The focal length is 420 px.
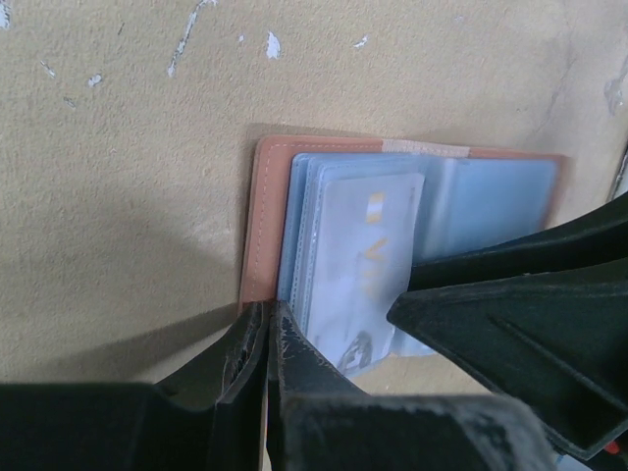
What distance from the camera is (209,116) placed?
0.400 feet

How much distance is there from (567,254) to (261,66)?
0.439ft

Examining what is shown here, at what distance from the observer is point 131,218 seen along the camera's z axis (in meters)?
0.12

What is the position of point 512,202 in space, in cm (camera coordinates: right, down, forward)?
(10.3, -1.7, 22.5)

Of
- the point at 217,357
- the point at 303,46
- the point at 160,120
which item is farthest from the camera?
the point at 303,46

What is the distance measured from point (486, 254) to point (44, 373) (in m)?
0.16

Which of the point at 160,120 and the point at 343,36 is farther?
the point at 343,36

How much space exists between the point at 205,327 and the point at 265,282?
1.02 inches

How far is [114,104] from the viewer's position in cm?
10.5

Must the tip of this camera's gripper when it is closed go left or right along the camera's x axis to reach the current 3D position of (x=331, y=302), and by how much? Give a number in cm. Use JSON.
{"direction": "right", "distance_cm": 2.2}

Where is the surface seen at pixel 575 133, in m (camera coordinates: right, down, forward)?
(0.164, -0.064, 0.273)

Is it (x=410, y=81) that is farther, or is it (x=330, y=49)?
(x=410, y=81)

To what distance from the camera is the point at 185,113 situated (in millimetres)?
117

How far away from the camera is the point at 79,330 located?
0.12m

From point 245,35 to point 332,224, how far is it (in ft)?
0.22

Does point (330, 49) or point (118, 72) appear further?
point (330, 49)

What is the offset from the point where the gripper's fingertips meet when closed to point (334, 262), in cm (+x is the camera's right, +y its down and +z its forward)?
(2.3, -1.7, 0.7)

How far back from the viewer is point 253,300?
0.15 m

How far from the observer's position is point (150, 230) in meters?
0.12

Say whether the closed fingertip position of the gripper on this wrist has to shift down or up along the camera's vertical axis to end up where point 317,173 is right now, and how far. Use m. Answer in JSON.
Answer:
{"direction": "up", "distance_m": 0.047}

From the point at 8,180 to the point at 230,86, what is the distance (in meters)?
0.06

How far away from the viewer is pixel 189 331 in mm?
139

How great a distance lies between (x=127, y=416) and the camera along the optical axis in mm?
30

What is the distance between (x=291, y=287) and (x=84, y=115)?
0.281 feet

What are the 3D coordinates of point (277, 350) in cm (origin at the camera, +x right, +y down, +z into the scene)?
(-0.8, 2.6, 9.5)

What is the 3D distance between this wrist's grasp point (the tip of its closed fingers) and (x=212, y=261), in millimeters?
27

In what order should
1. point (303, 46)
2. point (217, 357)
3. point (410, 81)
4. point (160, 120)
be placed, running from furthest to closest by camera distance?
point (410, 81) → point (303, 46) → point (160, 120) → point (217, 357)
